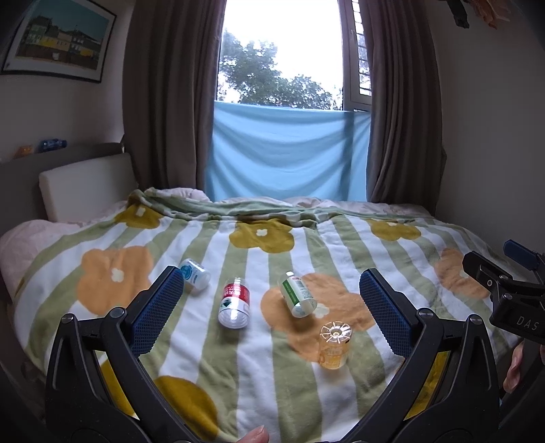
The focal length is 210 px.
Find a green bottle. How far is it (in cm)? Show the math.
Position in the image: (298, 294)
Edge pixels: (285, 302), (307, 287)
Apparent span = √((307 − 285)² + (302 − 287)²) = 27 px
Real span ≈ 5.8 cm
Depth = focal length × real span ÷ apparent span = 210 × 5.8 ÷ 27 = 45.1 cm
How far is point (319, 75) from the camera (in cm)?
119.9
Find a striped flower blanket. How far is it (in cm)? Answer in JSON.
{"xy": [190, 344], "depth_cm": 33.3}
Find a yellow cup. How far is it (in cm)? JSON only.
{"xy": [334, 345], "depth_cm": 28.5}
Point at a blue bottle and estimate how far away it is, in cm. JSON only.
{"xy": [195, 274], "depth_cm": 49.9}
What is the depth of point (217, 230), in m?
0.800
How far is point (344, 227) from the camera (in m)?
0.823
